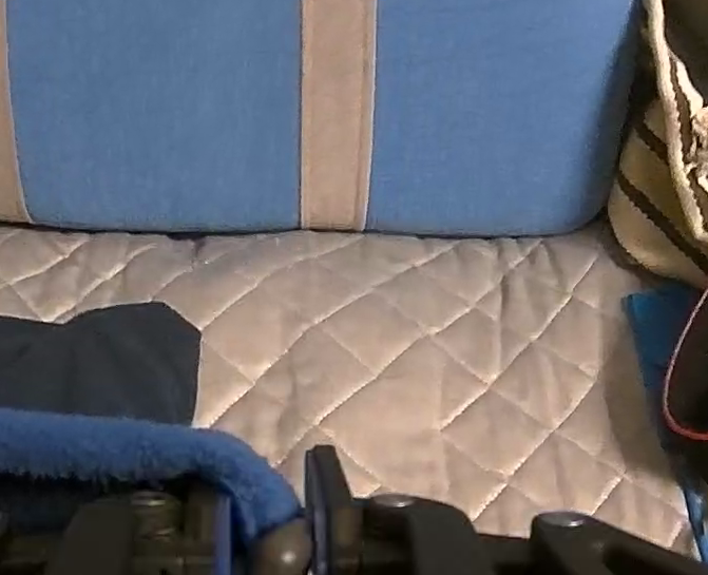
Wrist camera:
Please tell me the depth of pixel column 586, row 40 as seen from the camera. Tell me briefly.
434 millimetres or so.

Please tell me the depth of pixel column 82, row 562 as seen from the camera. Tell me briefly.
76 millimetres or so.

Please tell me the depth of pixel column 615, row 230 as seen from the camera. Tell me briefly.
482 millimetres or so.

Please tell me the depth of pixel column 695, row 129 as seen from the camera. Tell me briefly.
405 millimetres or so.

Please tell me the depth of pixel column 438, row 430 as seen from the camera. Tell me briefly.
388 millimetres or so.

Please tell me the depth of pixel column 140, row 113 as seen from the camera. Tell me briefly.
437 millimetres or so.

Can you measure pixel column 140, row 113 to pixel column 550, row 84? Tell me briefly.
approx 240 millimetres

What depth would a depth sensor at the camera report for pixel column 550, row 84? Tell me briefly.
Maybe 445 millimetres.

